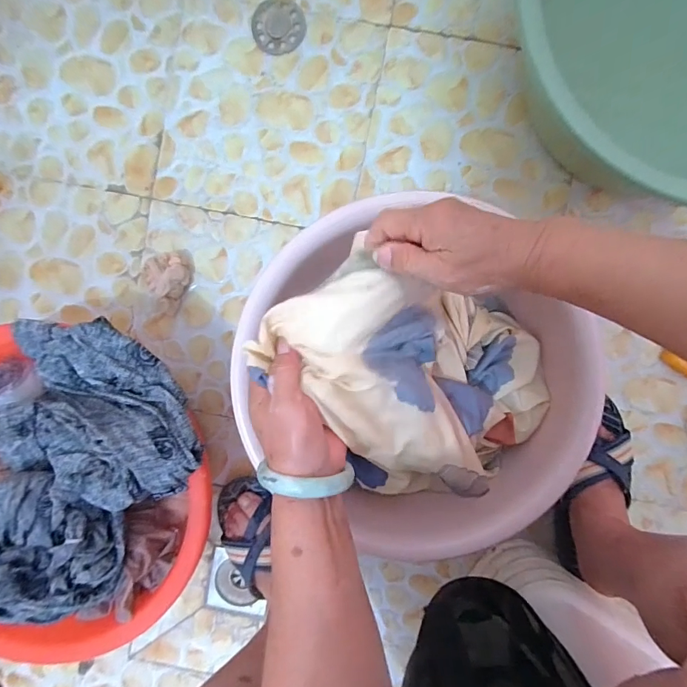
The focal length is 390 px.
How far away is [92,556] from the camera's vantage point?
1.349ft

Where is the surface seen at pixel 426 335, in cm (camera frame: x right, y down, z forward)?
(7.9, -0.8, 37.1)

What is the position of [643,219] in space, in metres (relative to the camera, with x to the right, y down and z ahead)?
(0.426, -0.175, 0.549)

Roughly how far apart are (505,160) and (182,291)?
491 millimetres

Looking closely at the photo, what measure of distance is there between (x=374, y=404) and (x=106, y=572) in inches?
13.66

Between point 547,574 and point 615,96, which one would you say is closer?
point 547,574

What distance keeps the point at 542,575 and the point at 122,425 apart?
20.83 inches

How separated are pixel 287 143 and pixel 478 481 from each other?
1.666 feet

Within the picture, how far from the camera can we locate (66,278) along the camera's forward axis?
596 mm

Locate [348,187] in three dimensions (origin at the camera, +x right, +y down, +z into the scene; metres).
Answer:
(0.008, -0.223, 0.569)

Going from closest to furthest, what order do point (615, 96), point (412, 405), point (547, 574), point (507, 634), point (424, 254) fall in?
point (424, 254)
point (412, 405)
point (507, 634)
point (547, 574)
point (615, 96)

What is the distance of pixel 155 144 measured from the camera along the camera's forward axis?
1.896 feet

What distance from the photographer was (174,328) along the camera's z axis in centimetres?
58.9

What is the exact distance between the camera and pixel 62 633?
485mm

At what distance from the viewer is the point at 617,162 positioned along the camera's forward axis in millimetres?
385

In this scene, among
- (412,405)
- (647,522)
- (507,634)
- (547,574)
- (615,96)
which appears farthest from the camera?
(615,96)

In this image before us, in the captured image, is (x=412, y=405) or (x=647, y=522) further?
(x=647, y=522)

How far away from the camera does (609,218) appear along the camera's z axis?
560mm

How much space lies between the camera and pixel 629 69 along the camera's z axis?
59.6cm

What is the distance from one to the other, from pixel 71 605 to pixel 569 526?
1.928 ft

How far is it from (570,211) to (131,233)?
24.78 inches

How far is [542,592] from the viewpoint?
455mm

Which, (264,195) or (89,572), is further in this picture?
(264,195)
